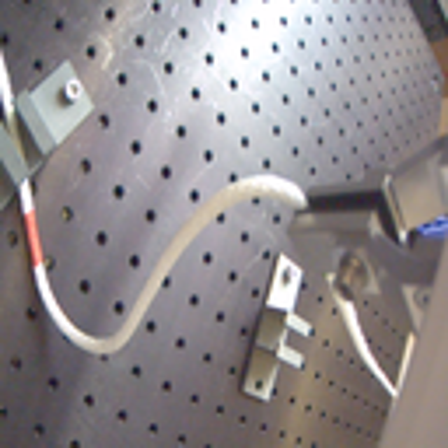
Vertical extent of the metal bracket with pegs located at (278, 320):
29 mm
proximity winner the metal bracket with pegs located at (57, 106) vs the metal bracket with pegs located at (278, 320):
the metal bracket with pegs located at (57, 106)
